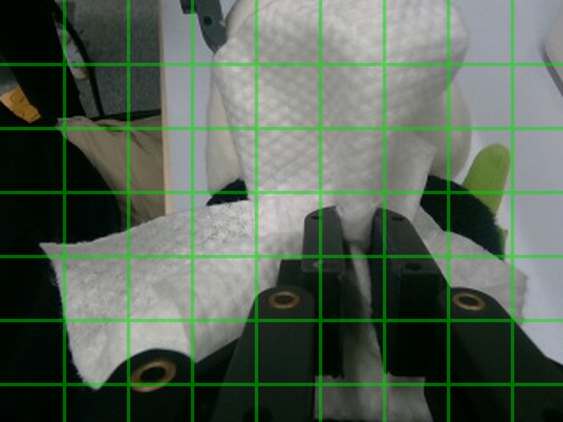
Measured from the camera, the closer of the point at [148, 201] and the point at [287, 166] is the point at [287, 166].
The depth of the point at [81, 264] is 12.5 cm.
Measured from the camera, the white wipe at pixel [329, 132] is 11.0 cm away.
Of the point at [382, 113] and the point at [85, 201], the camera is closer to the point at [382, 113].
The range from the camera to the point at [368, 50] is 8.6 cm.
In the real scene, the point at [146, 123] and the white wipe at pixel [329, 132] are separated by 38.8 cm, point to point.
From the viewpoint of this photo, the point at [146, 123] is 45.1 cm away.
